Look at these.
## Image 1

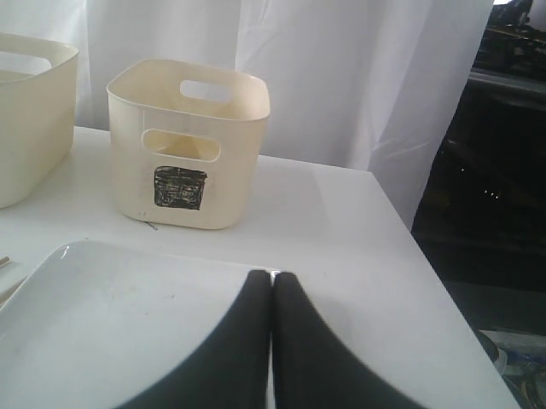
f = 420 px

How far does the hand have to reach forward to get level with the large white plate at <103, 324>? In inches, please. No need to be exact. 8 in
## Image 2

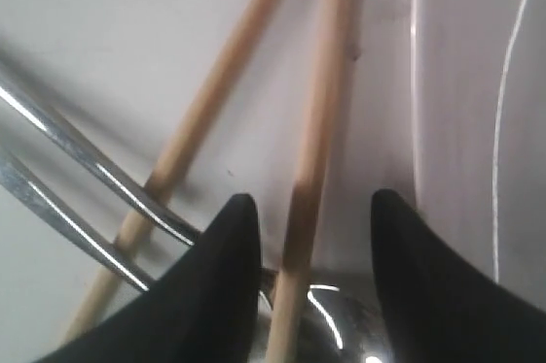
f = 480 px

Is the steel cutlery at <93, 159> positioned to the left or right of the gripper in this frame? Left
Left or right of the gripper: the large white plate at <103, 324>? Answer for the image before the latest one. Left
